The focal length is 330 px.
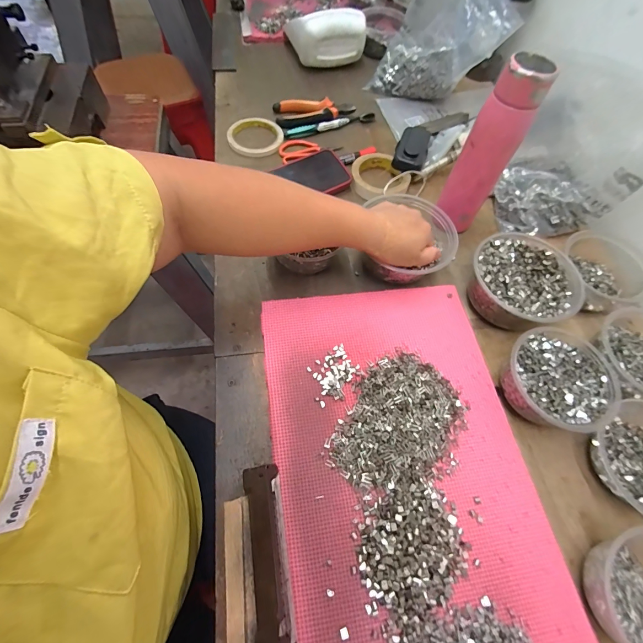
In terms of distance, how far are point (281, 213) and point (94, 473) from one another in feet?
0.80

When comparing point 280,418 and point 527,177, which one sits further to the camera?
point 527,177

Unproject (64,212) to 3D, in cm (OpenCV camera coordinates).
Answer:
(-14.9, -6.3, 19.1)

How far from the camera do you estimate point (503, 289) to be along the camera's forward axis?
0.42m

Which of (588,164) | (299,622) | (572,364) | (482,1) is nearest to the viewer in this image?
(299,622)

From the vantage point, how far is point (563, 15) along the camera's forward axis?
1.850 feet

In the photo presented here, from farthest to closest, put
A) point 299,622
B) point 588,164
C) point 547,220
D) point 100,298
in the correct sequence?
point 547,220 → point 588,164 → point 299,622 → point 100,298

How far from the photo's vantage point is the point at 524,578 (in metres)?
0.31

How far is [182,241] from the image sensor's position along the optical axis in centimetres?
31.3

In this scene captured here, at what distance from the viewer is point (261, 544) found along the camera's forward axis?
306 millimetres

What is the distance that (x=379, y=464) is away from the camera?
1.108 ft

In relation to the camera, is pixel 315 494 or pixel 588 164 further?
pixel 588 164

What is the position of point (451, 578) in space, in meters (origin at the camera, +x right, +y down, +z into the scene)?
(0.121, 0.238, 0.305)

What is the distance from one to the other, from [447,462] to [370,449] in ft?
0.28

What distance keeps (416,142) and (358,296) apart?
0.31 m

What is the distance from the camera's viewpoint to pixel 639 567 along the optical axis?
328 mm

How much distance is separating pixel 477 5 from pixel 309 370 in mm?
708

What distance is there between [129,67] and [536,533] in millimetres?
1540

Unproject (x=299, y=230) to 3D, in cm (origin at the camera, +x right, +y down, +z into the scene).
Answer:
(-2.2, -9.1, 33.2)

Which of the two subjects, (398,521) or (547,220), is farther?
(547,220)

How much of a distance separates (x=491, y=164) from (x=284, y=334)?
1.121 ft

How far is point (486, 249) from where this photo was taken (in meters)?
0.43

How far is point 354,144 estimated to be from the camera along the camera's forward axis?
60.7 centimetres
